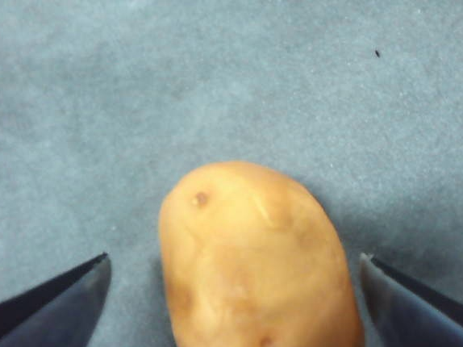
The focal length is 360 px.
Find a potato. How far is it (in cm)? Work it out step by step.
Pixel: (256, 275)
Edge pixels: (165, 288), (347, 267)
Apparent size = sqrt((347 - 165)^2 + (288 - 267)^2) = 183 px
True size ≈ 6.1 cm
Distance from the camera = focal length * true size / apparent size = 360 * 6.1 / 183 = 12.0 cm
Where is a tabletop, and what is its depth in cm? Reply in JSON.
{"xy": [219, 81], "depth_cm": 18.6}
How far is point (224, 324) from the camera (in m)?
0.10
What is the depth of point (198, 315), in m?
0.11
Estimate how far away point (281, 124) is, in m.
0.18
